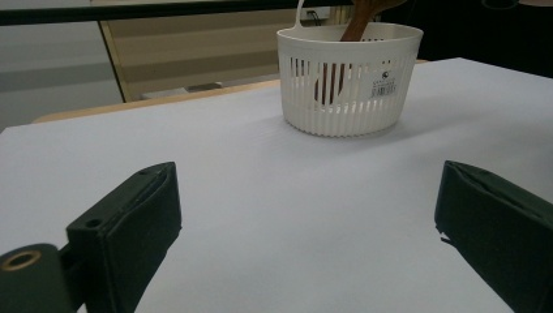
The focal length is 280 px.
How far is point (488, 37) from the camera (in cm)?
86.9
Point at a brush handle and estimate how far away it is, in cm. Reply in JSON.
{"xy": [358, 22], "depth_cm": 31.4}
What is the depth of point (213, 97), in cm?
43.7
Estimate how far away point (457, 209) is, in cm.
8.1
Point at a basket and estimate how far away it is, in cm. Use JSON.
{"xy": [346, 84], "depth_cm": 27.6}
